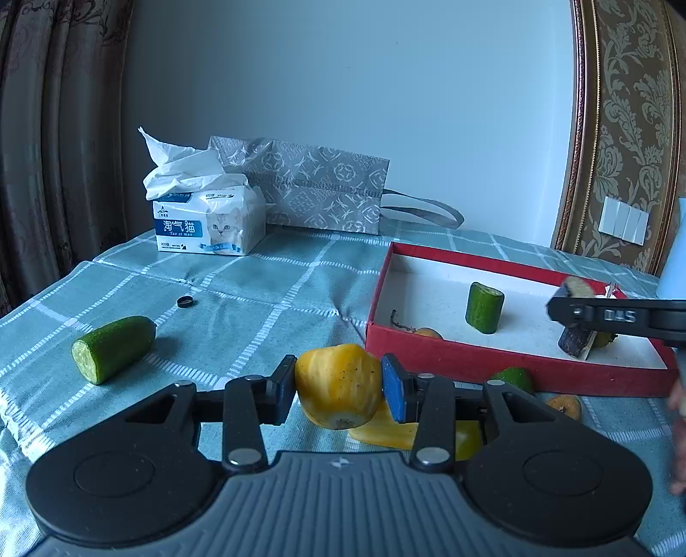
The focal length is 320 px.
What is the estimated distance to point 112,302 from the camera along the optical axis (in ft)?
0.85

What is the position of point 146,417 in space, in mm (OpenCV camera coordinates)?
(-53, 36, 71)

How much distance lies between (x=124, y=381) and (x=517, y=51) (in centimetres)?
91.8

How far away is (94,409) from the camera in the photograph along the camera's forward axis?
148 mm

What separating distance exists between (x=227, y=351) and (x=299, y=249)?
0.22m

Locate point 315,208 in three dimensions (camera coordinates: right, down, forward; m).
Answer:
(-0.036, -0.116, 0.467)

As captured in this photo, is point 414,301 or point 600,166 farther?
point 600,166

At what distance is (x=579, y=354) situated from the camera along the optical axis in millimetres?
229

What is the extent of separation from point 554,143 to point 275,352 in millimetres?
777

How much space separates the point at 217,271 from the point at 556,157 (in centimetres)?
75.4

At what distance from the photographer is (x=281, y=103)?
2.281 ft

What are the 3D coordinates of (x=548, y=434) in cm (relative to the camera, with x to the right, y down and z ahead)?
(5.1, 3.6, 6.0)

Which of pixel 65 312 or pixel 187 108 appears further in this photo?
pixel 187 108

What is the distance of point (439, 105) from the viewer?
63.5 centimetres

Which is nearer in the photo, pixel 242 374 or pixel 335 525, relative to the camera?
pixel 335 525

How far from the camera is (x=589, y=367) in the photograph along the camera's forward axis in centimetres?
17.5

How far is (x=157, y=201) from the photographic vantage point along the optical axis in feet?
1.16

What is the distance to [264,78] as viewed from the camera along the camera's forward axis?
2.204 ft

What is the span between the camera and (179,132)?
2.497 feet

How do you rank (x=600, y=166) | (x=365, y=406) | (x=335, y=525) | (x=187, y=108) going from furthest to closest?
(x=187, y=108), (x=600, y=166), (x=365, y=406), (x=335, y=525)

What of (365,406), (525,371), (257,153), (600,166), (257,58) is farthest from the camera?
(257,58)

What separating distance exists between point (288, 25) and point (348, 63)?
0.647 ft

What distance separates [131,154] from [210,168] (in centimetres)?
72.6
